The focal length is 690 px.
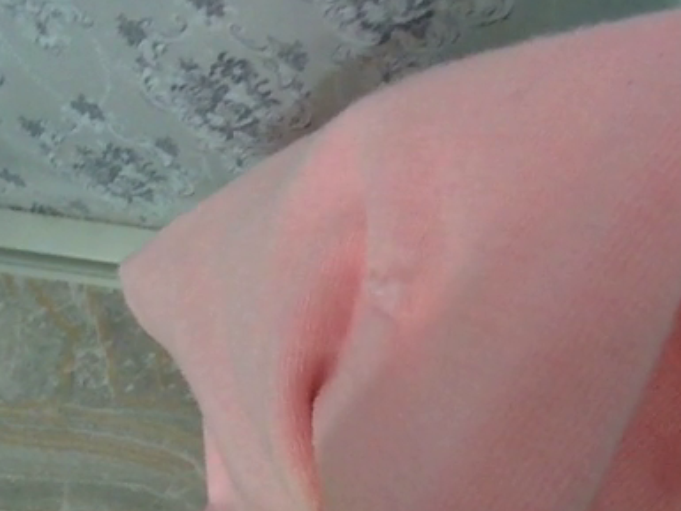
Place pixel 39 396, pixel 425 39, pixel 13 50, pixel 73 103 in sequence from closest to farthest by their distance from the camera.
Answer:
pixel 425 39 < pixel 13 50 < pixel 73 103 < pixel 39 396

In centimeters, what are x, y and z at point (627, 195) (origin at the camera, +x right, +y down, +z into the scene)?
(2.7, -0.6, 6.3)

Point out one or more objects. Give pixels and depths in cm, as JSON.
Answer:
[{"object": "pink t-shirt", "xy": [538, 340], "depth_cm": 6.3}]

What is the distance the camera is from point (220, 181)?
1.030ft

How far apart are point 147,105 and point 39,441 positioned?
0.153 m

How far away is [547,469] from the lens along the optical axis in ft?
0.192

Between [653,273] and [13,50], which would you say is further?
[13,50]

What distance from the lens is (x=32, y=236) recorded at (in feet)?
1.159

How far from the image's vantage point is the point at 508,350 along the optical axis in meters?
0.064

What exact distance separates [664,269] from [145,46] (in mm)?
218

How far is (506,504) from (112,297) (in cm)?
30.1

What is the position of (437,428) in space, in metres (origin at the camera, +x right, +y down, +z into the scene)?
(0.010, 0.017, 0.066)

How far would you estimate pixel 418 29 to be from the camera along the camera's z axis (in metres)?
0.216

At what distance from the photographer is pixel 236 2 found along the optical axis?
219mm

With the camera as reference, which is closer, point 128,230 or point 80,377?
point 80,377

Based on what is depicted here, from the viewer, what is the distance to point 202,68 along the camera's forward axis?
0.817 feet

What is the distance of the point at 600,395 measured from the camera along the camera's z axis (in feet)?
0.196
